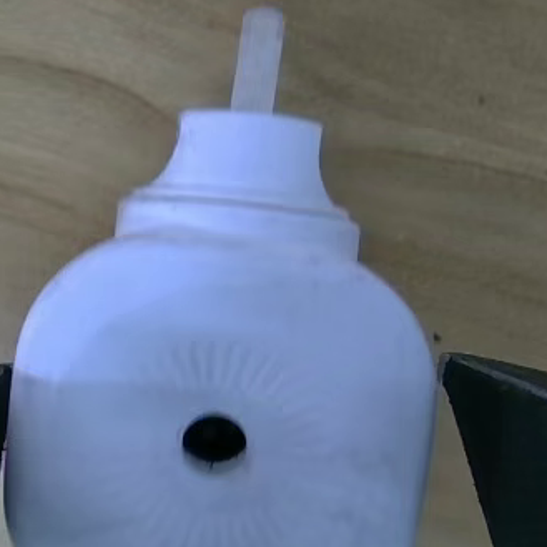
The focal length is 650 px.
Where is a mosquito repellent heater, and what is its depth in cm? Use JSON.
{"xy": [216, 456], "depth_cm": 8.8}
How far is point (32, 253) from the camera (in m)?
0.114
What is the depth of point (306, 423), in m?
0.084
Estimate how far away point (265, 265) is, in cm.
8.2
